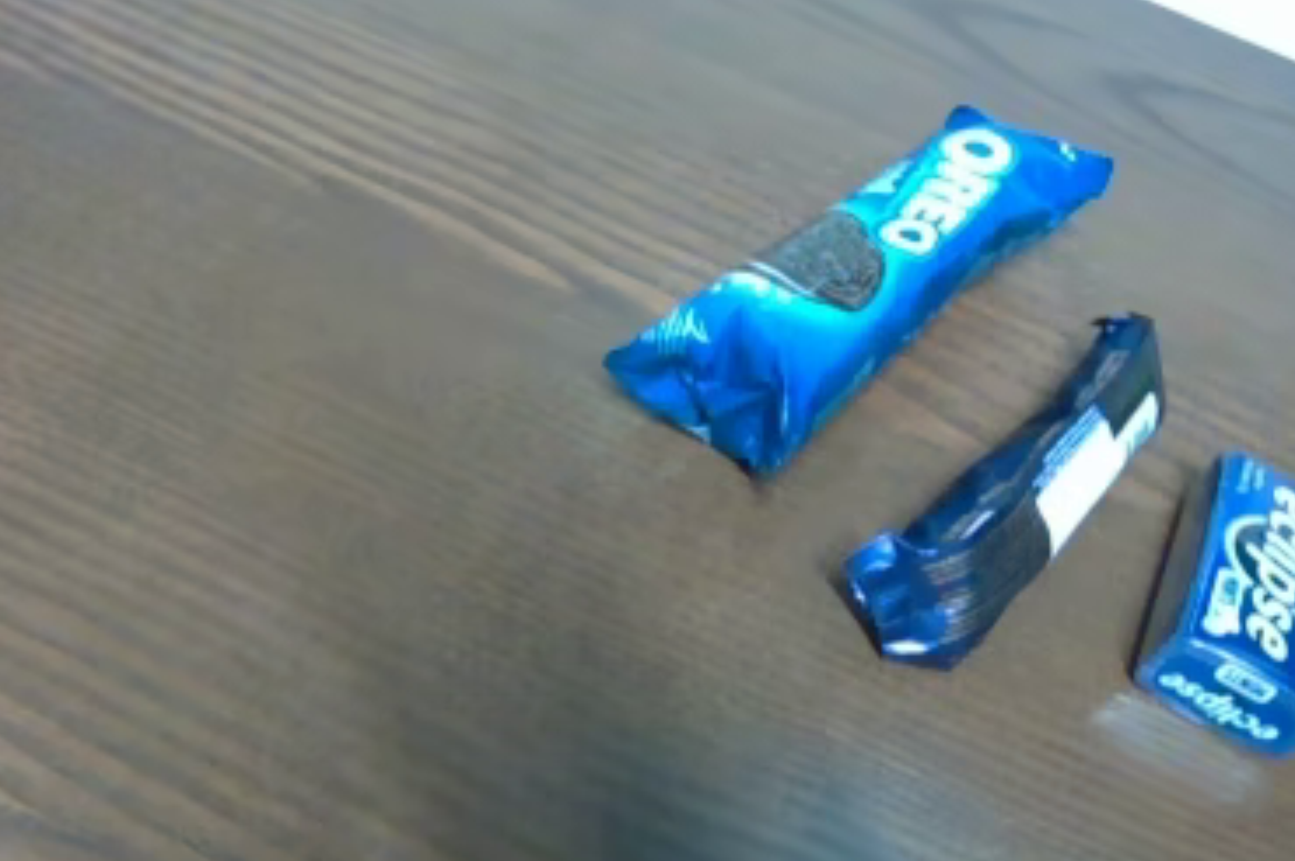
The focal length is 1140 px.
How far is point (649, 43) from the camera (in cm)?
39.9
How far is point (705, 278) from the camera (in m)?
0.329
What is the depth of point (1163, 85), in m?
0.480
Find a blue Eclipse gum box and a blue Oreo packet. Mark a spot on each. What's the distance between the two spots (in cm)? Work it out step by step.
Blue Eclipse gum box: at (1244, 614), depth ≈ 26.8 cm
Blue Oreo packet: at (771, 348), depth ≈ 26.0 cm
Gap across the image ≈ 12.8 cm
Depth gap = 26.8 - 26.0 = 0.8 cm
Total distance = sqrt(gap across the image^2 + depth gap^2) = sqrt(12.8^2 + 0.8^2) = 12.8 cm
